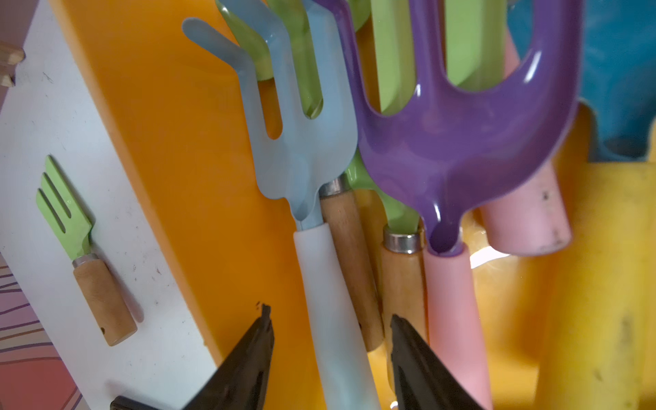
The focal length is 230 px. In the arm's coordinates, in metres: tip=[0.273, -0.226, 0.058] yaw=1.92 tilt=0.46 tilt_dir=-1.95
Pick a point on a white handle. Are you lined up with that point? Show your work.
White handle: pixel (330, 284)
Spot straight below the gripper: (328, 330)
Error right in the picture ≈ -0.001 m
Error up in the picture ≈ 0.017 m
Picture right, in the arm's axes = (cos(yaw), sin(yaw)) = (cos(1.92), sin(1.92)) = (-0.342, 0.940)
Picture up, in the arm's axes = (-sin(yaw), cos(yaw)) = (-0.940, -0.342)
Move = error right * picture right + error up * picture up = -0.001 * (-0.342, 0.940) + 0.017 * (-0.940, -0.342) = (-0.016, -0.007) m
New position = tip + move = (0.273, -0.226) + (-0.016, -0.007) = (0.257, -0.233) m
Distance to move = sqrt((-0.016)^2 + (-0.007)^2) = 0.017 m
Lined up (within 0.02 m)? 0.017 < 0.02, so yes
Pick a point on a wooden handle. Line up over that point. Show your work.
Wooden handle: pixel (105, 301)
Spot straight below the gripper: (328, 330)
Error right in the picture ≈ -0.237 m
Error up in the picture ≈ -0.057 m (measured in the arm's xy plane; from this camera angle, the point appears above the landing spot)
Picture right, in the arm's axes = (cos(yaw), sin(yaw)) = (cos(1.92), sin(1.92)) = (-0.342, 0.940)
Picture up, in the arm's axes = (-sin(yaw), cos(yaw)) = (-0.940, -0.342)
Move = error right * picture right + error up * picture up = -0.237 * (-0.342, 0.940) + (-0.057) * (-0.940, -0.342) = (0.135, -0.203) m
New position = tip + move = (0.273, -0.226) + (0.135, -0.203) = (0.408, -0.429) m
Distance to move = sqrt(0.135^2 + (-0.203)^2) = 0.244 m
Lined up already (within 0.02 m)? 0.244 >= 0.02, so no
